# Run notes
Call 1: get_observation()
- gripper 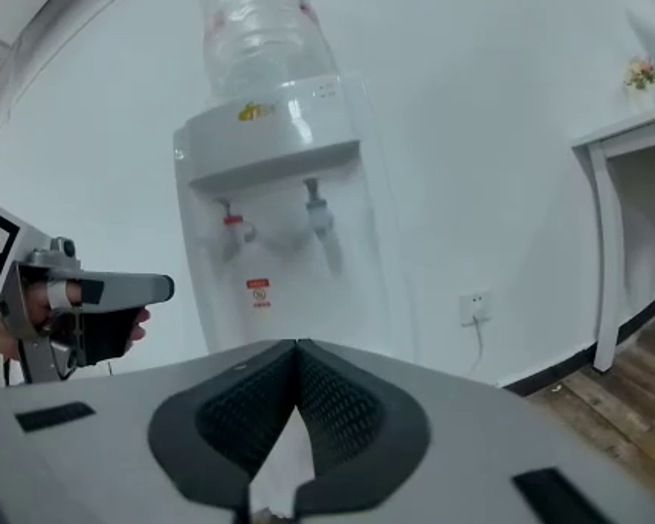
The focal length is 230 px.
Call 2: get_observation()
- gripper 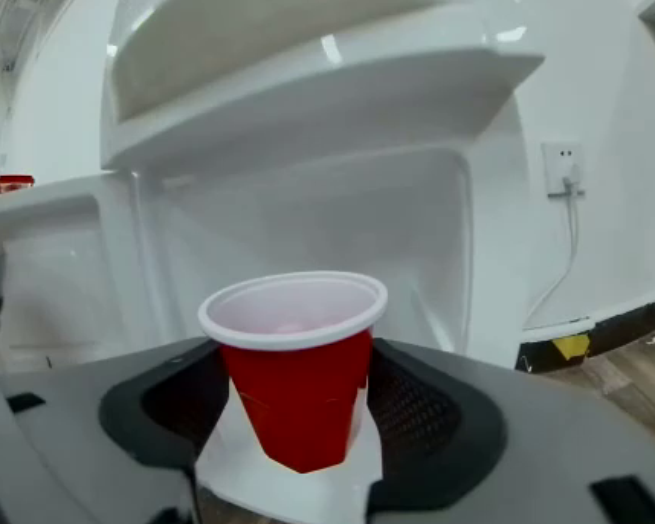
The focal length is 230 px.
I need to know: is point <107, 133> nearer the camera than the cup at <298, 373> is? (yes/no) No.
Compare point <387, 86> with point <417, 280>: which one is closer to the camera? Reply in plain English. Comparing point <387, 86> with point <417, 280>, the nearer to the camera is point <387, 86>.
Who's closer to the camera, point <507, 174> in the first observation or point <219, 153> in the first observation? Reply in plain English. Between point <507, 174> in the first observation and point <219, 153> in the first observation, the lens is nearest to point <219, 153> in the first observation.
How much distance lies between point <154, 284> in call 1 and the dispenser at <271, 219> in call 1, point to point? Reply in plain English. The dispenser at <271, 219> in call 1 lies at a distance from point <154, 284> in call 1 of about 18.4 cm.
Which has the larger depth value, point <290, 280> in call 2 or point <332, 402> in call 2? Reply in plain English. For point <290, 280> in call 2 versus point <332, 402> in call 2, the deeper object is point <290, 280> in call 2.
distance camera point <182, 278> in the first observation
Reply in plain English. The image puts point <182, 278> in the first observation at a depth of 62.4 cm.
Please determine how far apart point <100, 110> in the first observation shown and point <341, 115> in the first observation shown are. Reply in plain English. Measured point to point, point <100, 110> in the first observation shown and point <341, 115> in the first observation shown are 109.4 cm apart.
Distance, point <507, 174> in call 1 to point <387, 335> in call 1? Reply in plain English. The estimated distance from point <387, 335> in call 1 to point <507, 174> in call 1 is 55.8 cm.
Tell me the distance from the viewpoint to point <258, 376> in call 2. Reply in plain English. The depth of point <258, 376> in call 2 is 7.1 cm.
